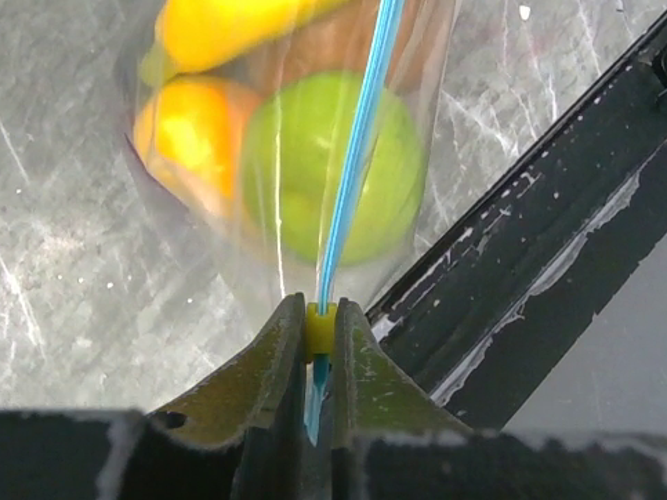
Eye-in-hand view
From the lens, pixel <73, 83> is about 326 mm away.
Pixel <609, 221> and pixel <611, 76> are 114 mm apart.
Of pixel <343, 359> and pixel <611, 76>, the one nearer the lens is pixel <343, 359>.
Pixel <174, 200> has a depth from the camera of 344 mm.
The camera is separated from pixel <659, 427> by 443 mm.
